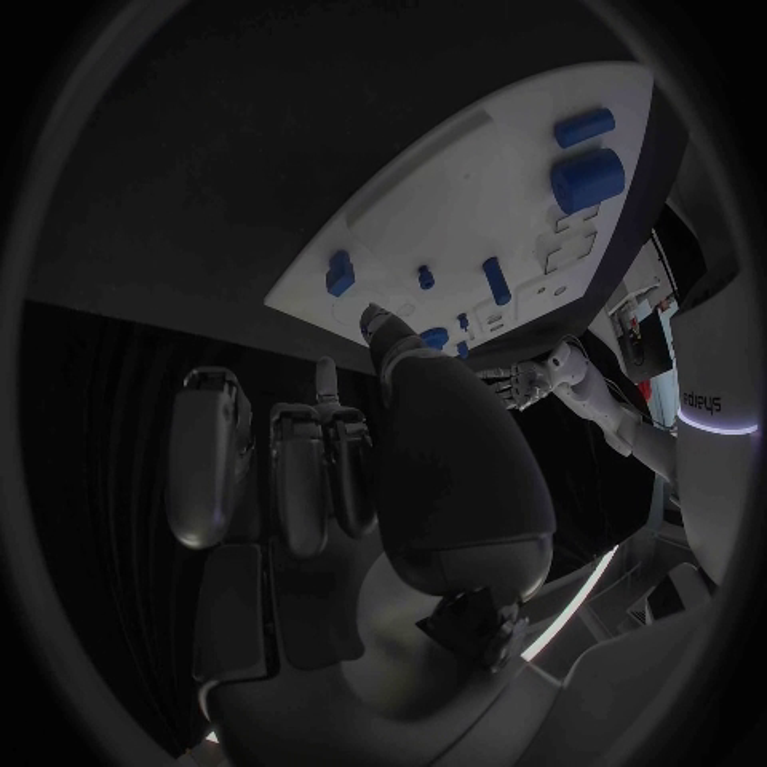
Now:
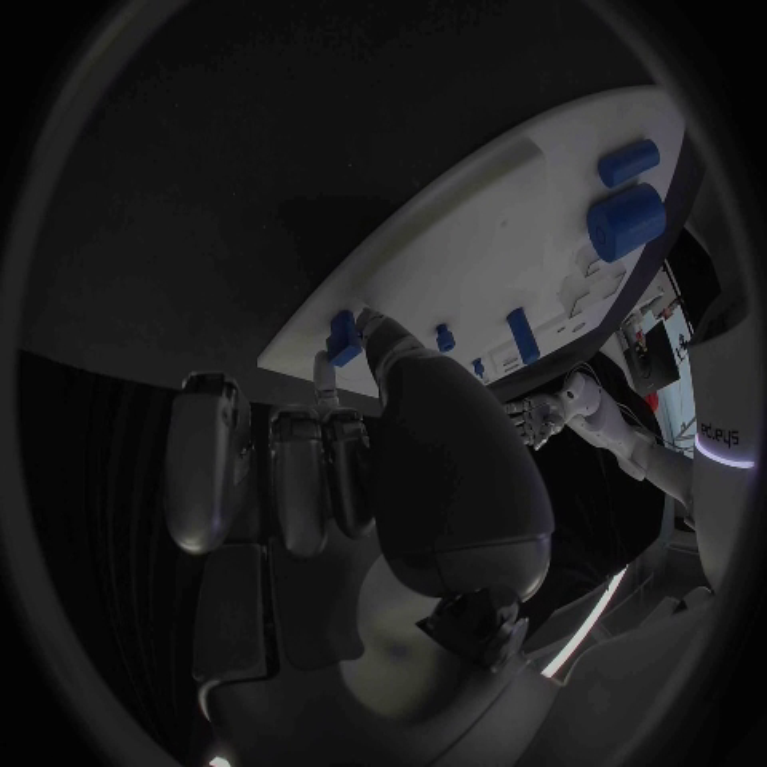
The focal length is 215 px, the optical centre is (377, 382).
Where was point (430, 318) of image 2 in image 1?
[412, 260]
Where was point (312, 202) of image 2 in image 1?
[317, 161]
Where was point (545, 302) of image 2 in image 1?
[522, 260]
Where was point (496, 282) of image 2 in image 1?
[467, 229]
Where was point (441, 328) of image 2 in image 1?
[423, 269]
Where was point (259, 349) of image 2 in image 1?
[266, 288]
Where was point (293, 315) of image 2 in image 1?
[297, 256]
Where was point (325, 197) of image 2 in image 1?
[327, 158]
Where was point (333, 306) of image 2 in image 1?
[331, 246]
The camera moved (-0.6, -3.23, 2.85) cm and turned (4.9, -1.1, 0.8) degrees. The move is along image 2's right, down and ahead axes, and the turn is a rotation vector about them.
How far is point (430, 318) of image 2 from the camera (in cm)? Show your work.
Match in image 1: (412, 260)
Lens distortion: too large to triangulate
Depth ≈ 14.7 cm
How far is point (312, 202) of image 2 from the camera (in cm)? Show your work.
Match in image 1: (317, 161)
Lens distortion: too large to triangulate
Depth ≈ 8.5 cm
